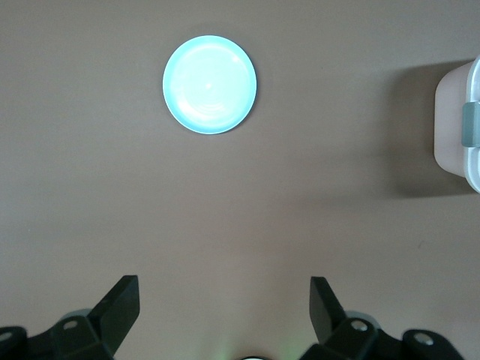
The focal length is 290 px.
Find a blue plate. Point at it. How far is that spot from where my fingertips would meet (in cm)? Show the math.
Where the fingertips would meet: pixel (224, 293), depth ≈ 16.4 cm
Blue plate: pixel (208, 75), depth ≈ 57.5 cm
Ahead = object depth - fingertip depth = 57.5 - 16.4 = 41.1 cm
Right of the fingertips ≈ -5.6 cm
Down from the fingertips ≈ -27.6 cm
Distance = √(ahead² + right² + down²) = √(41.1² + (-5.6)² + (-27.6)²) = 49.8 cm
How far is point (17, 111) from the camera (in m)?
0.625
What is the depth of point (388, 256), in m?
0.626
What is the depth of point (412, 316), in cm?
64.8
